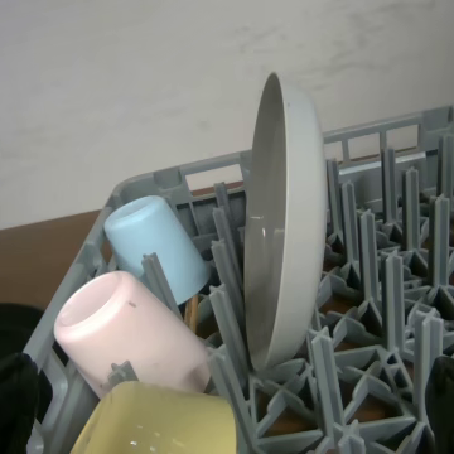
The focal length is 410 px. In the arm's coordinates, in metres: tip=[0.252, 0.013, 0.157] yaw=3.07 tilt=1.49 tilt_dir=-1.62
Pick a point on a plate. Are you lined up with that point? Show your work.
Plate: at (285, 228)
Where the gripper would land if lowered vertically: below the picture
Offset right in the picture ≈ 0.019 m
Offset up in the picture ≈ 0.082 m
Picture right, in the arm's axes = (cos(yaw), sin(yaw)) = (cos(3.07), sin(3.07)) = (-0.997, 0.072)
Picture up, in the arm's axes = (-sin(yaw), cos(yaw)) = (-0.072, -0.997)
Move = offset right * picture right + offset up * picture up = 0.019 * (-0.997, 0.072) + 0.082 * (-0.072, -0.997) = (-0.025, -0.080) m
New position = tip + move = (0.252, 0.013) + (-0.025, -0.080) = (0.227, -0.067) m
Length of the move = sqrt((-0.025)^2 + (-0.080)^2) = 0.084 m
Lined up (within 0.02 m)? 0.084 >= 0.02, so no
